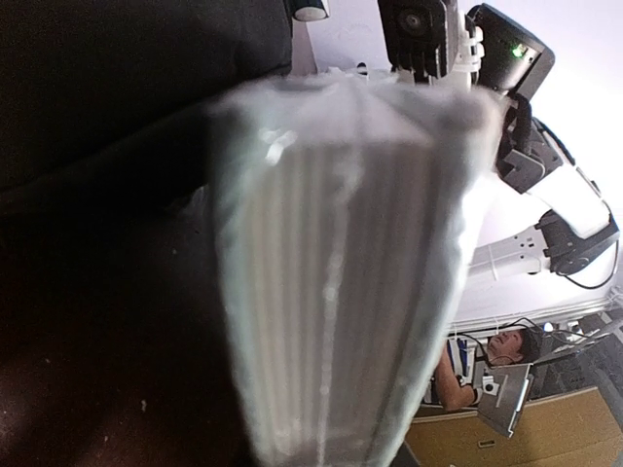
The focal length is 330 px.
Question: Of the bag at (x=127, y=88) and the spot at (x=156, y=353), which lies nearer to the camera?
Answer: the bag at (x=127, y=88)

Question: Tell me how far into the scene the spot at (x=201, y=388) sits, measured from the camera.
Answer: about 0.147 m

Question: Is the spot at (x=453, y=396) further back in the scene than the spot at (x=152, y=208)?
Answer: yes

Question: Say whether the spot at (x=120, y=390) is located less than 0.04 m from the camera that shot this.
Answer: no

